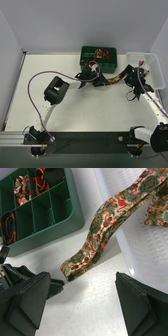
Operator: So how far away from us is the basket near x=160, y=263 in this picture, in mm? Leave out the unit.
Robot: 283
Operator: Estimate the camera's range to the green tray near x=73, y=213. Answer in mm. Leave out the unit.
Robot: 297
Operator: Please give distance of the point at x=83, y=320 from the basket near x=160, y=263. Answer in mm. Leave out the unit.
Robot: 215
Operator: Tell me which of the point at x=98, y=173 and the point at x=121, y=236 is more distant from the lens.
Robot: point at x=98, y=173
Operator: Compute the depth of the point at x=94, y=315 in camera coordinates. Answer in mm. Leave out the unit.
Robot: 315
